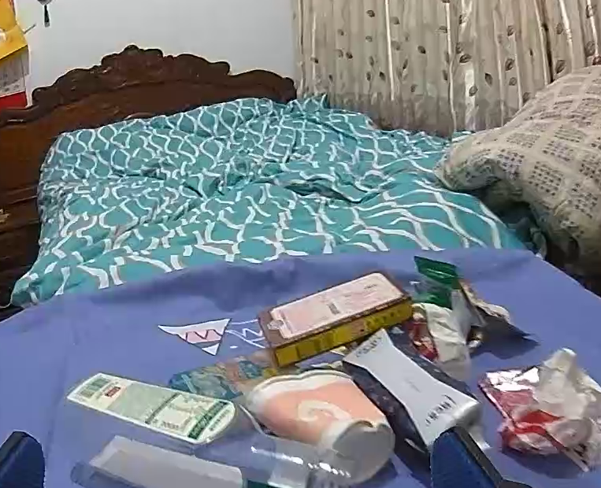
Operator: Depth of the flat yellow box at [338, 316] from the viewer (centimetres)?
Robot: That's 38.0 cm.
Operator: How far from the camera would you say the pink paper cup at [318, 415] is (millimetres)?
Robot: Approximately 293 mm.
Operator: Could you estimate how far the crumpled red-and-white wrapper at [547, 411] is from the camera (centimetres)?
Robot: Around 28.2 cm.
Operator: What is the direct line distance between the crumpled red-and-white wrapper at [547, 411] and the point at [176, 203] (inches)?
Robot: Just about 46.3 in.
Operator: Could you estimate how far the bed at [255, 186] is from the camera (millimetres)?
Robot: I'd say 1282 mm.
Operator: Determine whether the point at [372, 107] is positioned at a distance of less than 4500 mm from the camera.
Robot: yep
